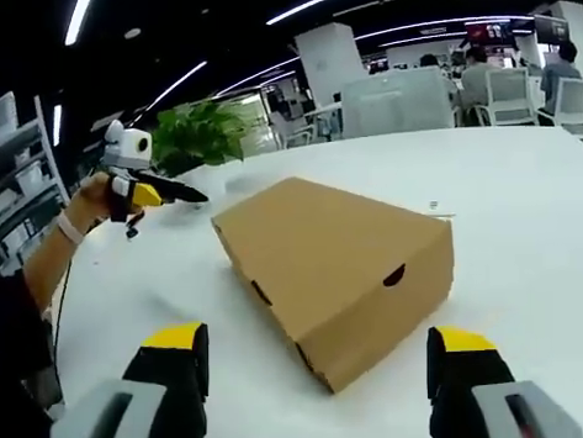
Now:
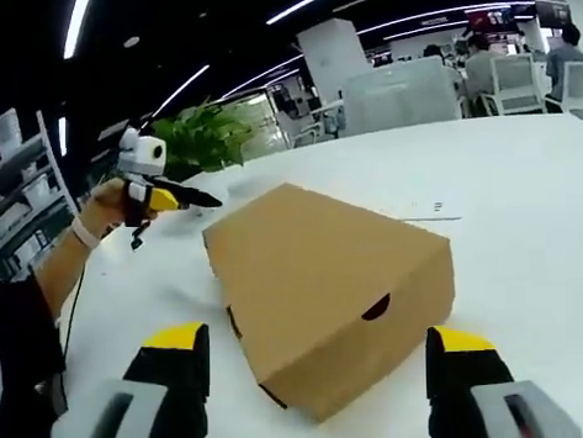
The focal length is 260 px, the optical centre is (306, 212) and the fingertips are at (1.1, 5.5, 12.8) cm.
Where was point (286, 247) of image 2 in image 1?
[302, 230]
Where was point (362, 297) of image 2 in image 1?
[380, 268]
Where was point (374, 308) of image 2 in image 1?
[392, 276]
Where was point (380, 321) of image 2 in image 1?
[396, 288]
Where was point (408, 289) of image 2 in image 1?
[417, 263]
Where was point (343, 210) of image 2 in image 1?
[351, 200]
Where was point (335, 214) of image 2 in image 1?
[344, 203]
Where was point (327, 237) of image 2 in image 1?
[340, 222]
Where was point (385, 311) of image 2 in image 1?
[400, 280]
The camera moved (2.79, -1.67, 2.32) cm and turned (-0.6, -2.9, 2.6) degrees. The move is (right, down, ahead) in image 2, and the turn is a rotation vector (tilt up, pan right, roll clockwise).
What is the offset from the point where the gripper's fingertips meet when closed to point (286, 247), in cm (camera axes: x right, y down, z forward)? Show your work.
Match in image 1: (302, 230)
Lens distortion: small
Without the rotation = (302, 230) rotated by (0.6, 2.9, -2.6) degrees = (316, 227)
Parallax in x = 316 - 286 = 30 px
Pixels from centre = 316 - 306 = 10 px
Depth = (focal length * move right - pixels from centre * move ahead) / parallax = (260 * 2.79 - 10 * 2.32) / 30 = (725.4 - 23.2) / 30 = 702.2 / 30 = 23.4 cm
Right of the camera = (x - centre x) * depth / focal length = (286 - 306) * 23.4 / 260 = -1.8 cm
Down from the camera = (y - centre y) * depth / focal length = (247 - 212) * 23.4 / 260 = 3.1 cm
Offset = (right, down, depth) - fingertips = (-1.8, 3.1, 23.4) - (1.1, 5.5, 12.8) = (-2.9, -2.4, 10.6) cm
Would closing now pinch that exact spot? no
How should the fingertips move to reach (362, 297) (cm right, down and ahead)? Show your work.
Match in image 1: (380, 268)
Lens distortion: small
Without the rotation = (380, 268) rotated by (0.6, 2.9, -2.6) degrees = (397, 262)
Parallax in x = 397 - 362 = 35 px
Pixels from centre = 397 - 306 = 91 px
Depth = (focal length * move right - pixels from centre * move ahead) / parallax = (260 * 2.79 - 91 * 2.32) / 35 = (725.4 - 211.12) / 35 = 514.28 / 35 = 14.7 cm
Right of the camera ~ 3.4 cm
Down from the camera ~ 5.1 cm
Offset = (right, down, depth) - fingertips = (3.4, 5.1, 14.7) - (1.1, 5.5, 12.8) = (2.3, -0.4, 1.9) cm
Would closing now pinch that exact spot? no
